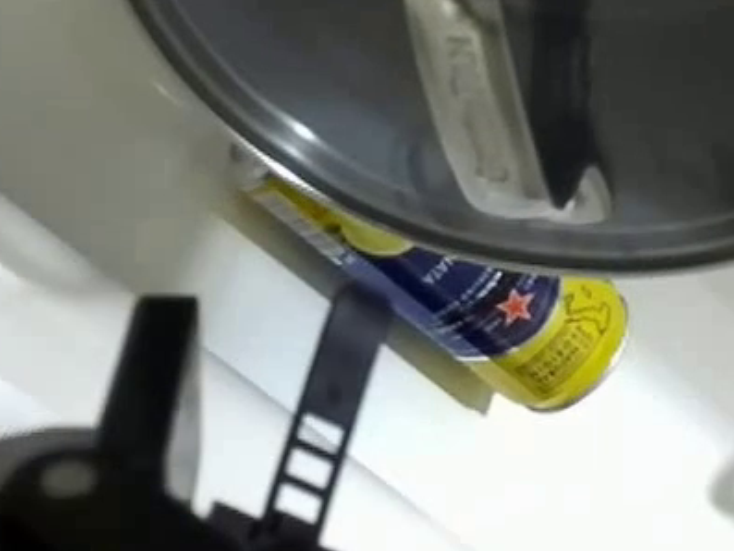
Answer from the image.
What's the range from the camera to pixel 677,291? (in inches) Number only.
19.8

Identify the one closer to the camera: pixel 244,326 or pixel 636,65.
pixel 636,65

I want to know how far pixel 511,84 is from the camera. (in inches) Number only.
8.2

